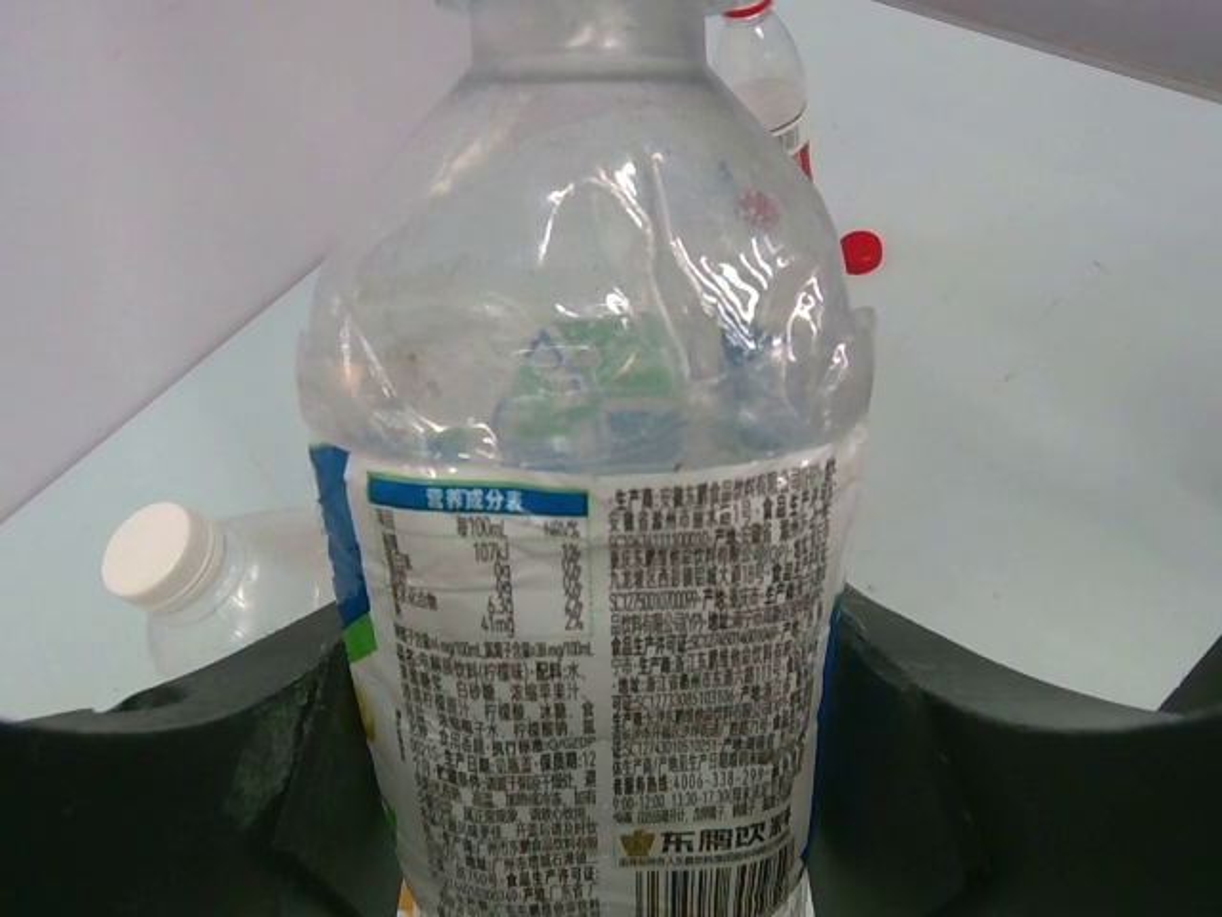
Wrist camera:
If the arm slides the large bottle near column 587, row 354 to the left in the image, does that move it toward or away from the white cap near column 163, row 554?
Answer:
Toward
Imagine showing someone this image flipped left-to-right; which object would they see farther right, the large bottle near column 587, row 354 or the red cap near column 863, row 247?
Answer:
The large bottle
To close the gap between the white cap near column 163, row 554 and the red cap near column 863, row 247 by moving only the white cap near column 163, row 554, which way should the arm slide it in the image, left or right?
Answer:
Right
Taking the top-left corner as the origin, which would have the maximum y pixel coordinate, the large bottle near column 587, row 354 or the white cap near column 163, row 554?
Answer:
The white cap
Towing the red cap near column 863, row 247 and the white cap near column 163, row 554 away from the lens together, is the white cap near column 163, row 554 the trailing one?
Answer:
Yes
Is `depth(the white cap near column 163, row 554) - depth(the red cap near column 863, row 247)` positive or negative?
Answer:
Negative
